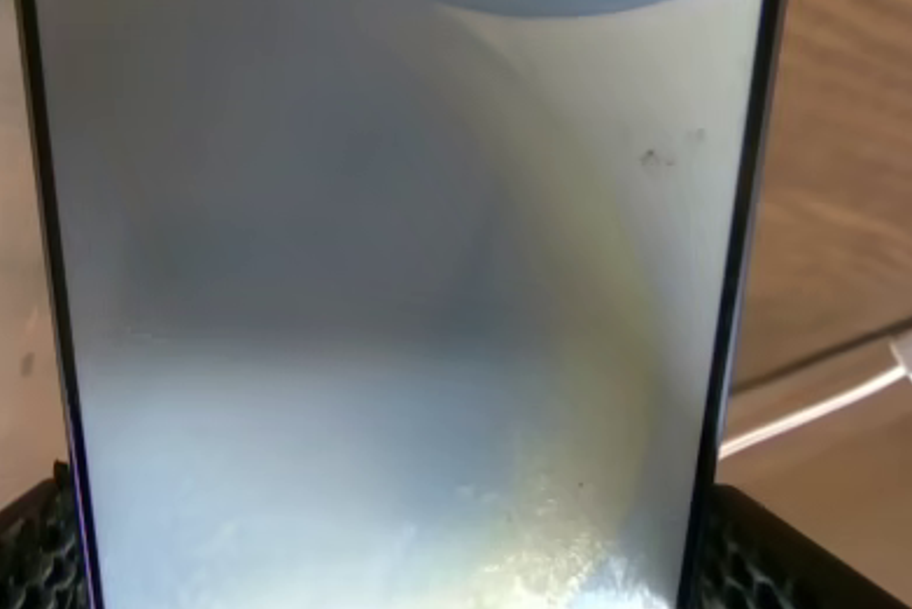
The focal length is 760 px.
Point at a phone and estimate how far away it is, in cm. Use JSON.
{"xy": [400, 43], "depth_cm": 7.1}
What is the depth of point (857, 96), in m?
0.192
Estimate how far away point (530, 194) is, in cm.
7.5
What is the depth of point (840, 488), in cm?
84.8
